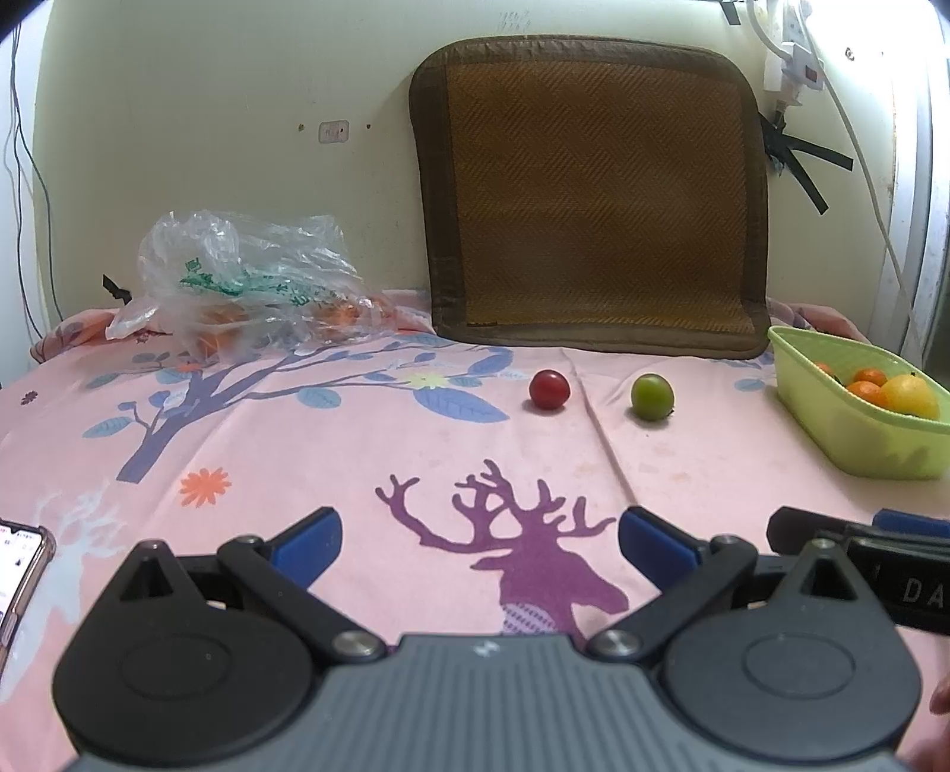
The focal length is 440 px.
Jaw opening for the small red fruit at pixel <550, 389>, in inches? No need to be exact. I'd put it at 1 in.
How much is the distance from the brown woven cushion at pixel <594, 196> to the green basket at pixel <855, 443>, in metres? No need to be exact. I get 0.34 m.
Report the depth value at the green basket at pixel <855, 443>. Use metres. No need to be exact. Roughly 0.20 m from the viewpoint.
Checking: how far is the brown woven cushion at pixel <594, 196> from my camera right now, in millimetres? About 406 mm from the camera.
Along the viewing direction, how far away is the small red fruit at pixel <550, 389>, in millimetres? Maybe 280 mm.
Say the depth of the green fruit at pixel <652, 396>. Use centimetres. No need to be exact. Depth: 27 cm.
